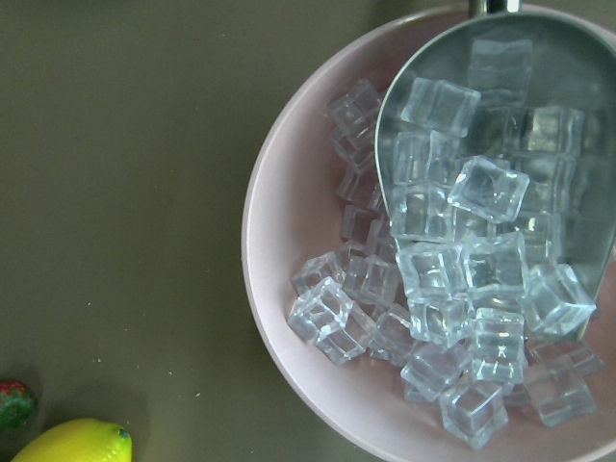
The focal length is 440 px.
what is distance of pixel 27,293 to the camera
I need it in centimetres. Tell me briefly. Answer: Estimated at 31.8 centimeters.
Compute the depth of pixel 418,410 in camera coordinates. I need it in centimetres. Tell me briefly. Answer: Estimated at 23.0 centimeters.
checking depth order, pixel 23,110 or pixel 411,225 nearer the camera? Answer in a sentence. Answer: Pixel 411,225 sits closer.
If I drew a straight line from pixel 383,143 to pixel 509,441, how long would it be? I need it in centimetres. Answer in a sentence. Answer: I'd say 15.0 centimeters.
Estimate depth: pixel 509,441. I need it in centimetres. Answer in a sentence. Answer: It's about 20.7 centimeters away.
How far away from the viewer does pixel 383,143 sit? I need it in centimetres. Tell me briefly. Answer: Close to 20.1 centimeters.
